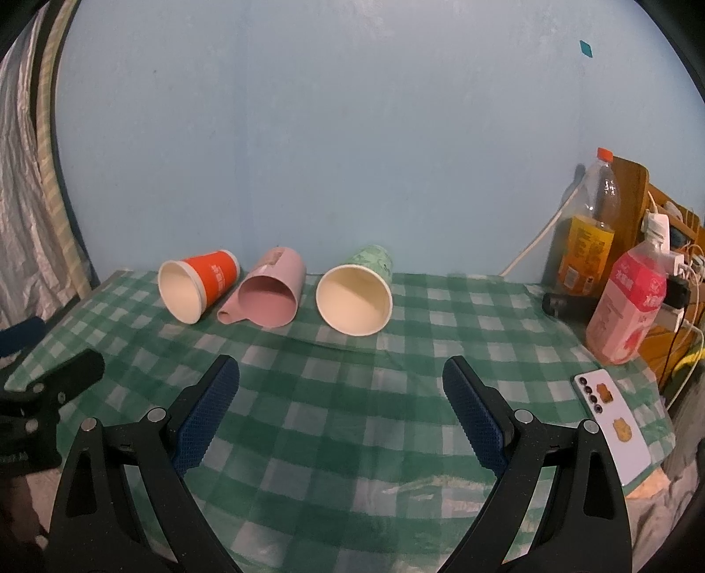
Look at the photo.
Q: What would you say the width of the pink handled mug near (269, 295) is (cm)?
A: About 7.6 cm
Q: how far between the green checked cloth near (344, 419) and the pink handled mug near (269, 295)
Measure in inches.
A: About 7.6 in
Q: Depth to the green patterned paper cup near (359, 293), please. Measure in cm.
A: About 35.8 cm
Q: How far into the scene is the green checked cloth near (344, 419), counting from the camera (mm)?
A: About 219 mm
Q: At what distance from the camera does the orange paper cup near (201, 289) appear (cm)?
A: About 30.6 cm
